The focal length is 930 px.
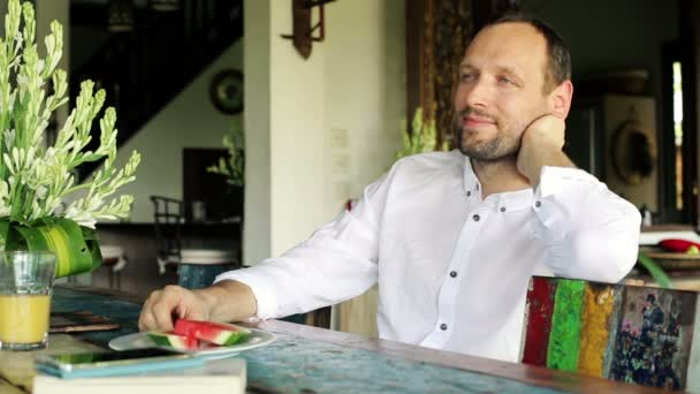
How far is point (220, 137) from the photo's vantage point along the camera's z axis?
1102 cm

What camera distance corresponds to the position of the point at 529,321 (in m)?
1.49

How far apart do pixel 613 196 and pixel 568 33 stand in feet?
25.2

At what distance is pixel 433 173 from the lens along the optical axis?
224 centimetres

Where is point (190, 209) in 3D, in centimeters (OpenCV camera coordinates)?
(-146, 11, 850)

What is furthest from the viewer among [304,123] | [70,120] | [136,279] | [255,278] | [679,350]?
[136,279]

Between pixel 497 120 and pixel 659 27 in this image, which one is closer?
pixel 497 120

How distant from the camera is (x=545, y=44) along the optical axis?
2.10m

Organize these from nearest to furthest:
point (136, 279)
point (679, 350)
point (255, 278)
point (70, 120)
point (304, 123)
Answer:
point (679, 350)
point (70, 120)
point (255, 278)
point (304, 123)
point (136, 279)

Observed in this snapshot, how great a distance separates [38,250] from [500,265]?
95 centimetres

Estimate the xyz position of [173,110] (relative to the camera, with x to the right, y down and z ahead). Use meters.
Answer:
(-2.05, -1.01, 10.79)

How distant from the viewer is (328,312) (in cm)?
213

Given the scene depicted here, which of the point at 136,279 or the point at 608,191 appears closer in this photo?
the point at 608,191

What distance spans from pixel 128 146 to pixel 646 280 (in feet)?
26.4

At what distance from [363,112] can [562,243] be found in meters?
3.85

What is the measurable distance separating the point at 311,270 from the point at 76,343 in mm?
702

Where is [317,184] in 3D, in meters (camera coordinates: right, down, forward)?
(-0.19, -0.07, 5.26)

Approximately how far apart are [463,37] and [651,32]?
4.10 metres

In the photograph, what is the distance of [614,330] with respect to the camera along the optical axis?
4.46 ft

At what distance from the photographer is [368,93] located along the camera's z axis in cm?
565

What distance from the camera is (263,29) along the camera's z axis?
5098 mm

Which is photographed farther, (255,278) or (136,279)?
(136,279)

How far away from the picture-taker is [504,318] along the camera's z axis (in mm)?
1910
